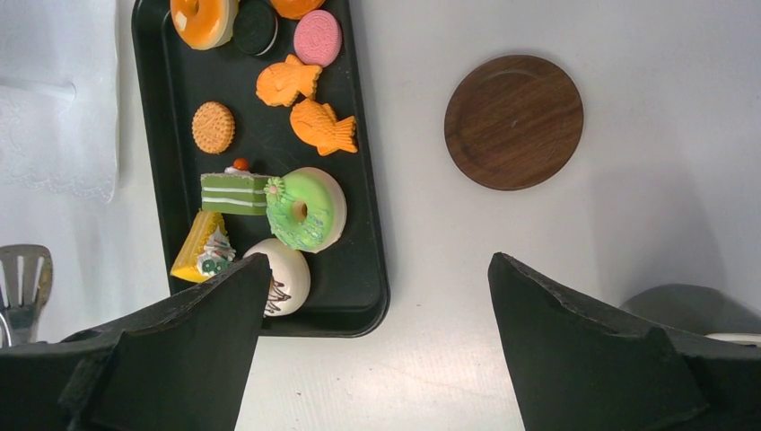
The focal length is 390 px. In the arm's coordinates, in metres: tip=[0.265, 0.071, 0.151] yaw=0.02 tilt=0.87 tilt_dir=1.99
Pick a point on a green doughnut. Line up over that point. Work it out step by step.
Green doughnut: at (305, 195)
Spot straight below the gripper: (464, 219)
Error right in the image ~ -0.120 m
Error up in the image ~ 0.016 m
Image right, in the arm's axes = (cos(yaw), sin(yaw)) = (cos(0.02), sin(0.02)) = (1.000, 0.020)
Image up, in the arm's axes = (-sin(yaw), cos(yaw)) = (-0.020, 1.000)
Move = error right * image right + error up * image up = -0.120 * (1.000, 0.020) + 0.016 * (-0.020, 1.000) = (-0.120, 0.014) m
Target = tip + move = (0.265, 0.071) + (-0.120, 0.014) = (0.145, 0.085) m
Distance to move = sqrt((-0.120)**2 + 0.014**2) = 0.121 m
Lined up to begin with (within 0.02 m)? 0.121 >= 0.02, so no
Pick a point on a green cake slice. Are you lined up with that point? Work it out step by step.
Green cake slice: at (233, 195)
Spot straight below the gripper: (464, 219)
Error right in the image ~ -0.196 m
Error up in the image ~ 0.014 m
Image right, in the arm's axes = (cos(yaw), sin(yaw)) = (cos(0.02), sin(0.02)) = (1.000, 0.020)
Image up, in the arm's axes = (-sin(yaw), cos(yaw)) = (-0.020, 1.000)
Move = error right * image right + error up * image up = -0.196 * (1.000, 0.020) + 0.014 * (-0.020, 1.000) = (-0.196, 0.010) m
Target = tip + move = (0.265, 0.071) + (-0.196, 0.010) = (0.069, 0.081) m
Distance to move = sqrt((-0.196)**2 + 0.010**2) = 0.196 m
Lined up (within 0.02 m)? 0.196 >= 0.02, so no
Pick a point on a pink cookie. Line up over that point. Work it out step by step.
Pink cookie: at (318, 30)
Spot straight below the gripper: (464, 219)
Error right in the image ~ -0.122 m
Error up in the image ~ 0.147 m
Image right, in the arm's axes = (cos(yaw), sin(yaw)) = (cos(0.02), sin(0.02)) = (1.000, 0.020)
Image up, in the arm's axes = (-sin(yaw), cos(yaw)) = (-0.020, 1.000)
Move = error right * image right + error up * image up = -0.122 * (1.000, 0.020) + 0.147 * (-0.020, 1.000) = (-0.125, 0.145) m
Target = tip + move = (0.265, 0.071) + (-0.125, 0.145) = (0.140, 0.216) m
Distance to move = sqrt((-0.125)**2 + 0.145**2) = 0.191 m
Lined up to begin with (within 0.02 m)? 0.191 >= 0.02, so no
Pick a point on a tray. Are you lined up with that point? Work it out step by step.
Tray: at (186, 76)
Spot straight below the gripper: (464, 219)
Error right in the image ~ -0.286 m
Error up in the image ~ 0.131 m
Image right, in the arm's axes = (cos(yaw), sin(yaw)) = (cos(0.02), sin(0.02)) = (1.000, 0.020)
Image up, in the arm's axes = (-sin(yaw), cos(yaw)) = (-0.020, 1.000)
Move = error right * image right + error up * image up = -0.286 * (1.000, 0.020) + 0.131 * (-0.020, 1.000) = (-0.289, 0.125) m
Target = tip + move = (0.265, 0.071) + (-0.289, 0.125) = (-0.024, 0.196) m
Distance to move = sqrt((-0.289)**2 + 0.125**2) = 0.315 m
Lined up (within 0.02 m)? 0.315 >= 0.02, so no
